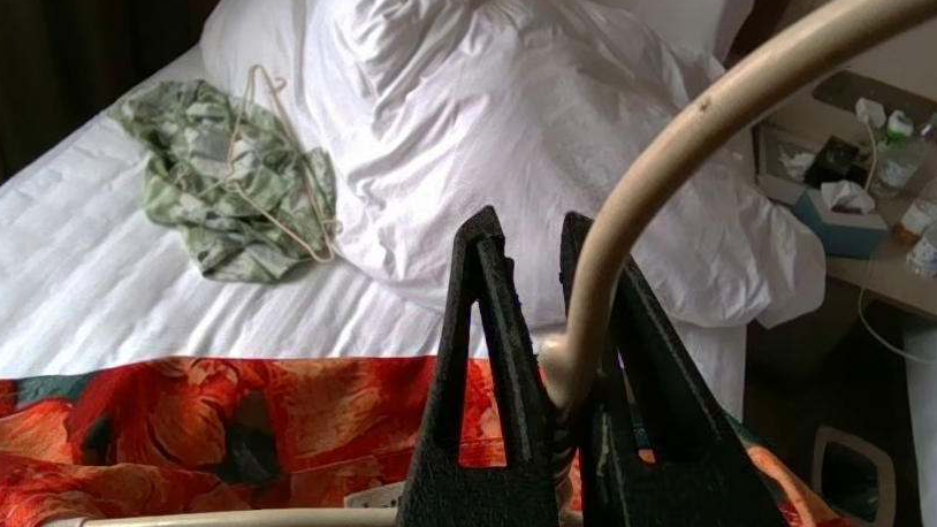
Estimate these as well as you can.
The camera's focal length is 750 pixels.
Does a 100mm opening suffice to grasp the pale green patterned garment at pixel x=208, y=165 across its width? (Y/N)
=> N
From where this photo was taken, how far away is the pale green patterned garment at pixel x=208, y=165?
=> About 46.5in
